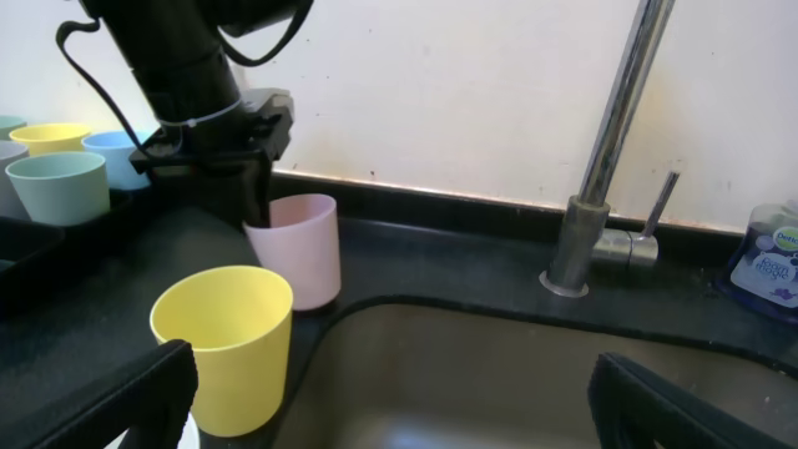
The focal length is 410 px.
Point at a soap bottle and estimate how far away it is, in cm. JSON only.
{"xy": [757, 281], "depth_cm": 40.5}
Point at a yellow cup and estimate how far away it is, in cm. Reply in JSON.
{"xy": [222, 311], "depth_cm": 26.9}
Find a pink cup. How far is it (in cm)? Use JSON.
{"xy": [294, 245], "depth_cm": 29.8}
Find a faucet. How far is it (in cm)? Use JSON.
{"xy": [589, 242], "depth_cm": 38.0}
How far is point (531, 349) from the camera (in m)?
0.344
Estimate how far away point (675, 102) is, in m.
0.421
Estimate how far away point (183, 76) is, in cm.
23.3
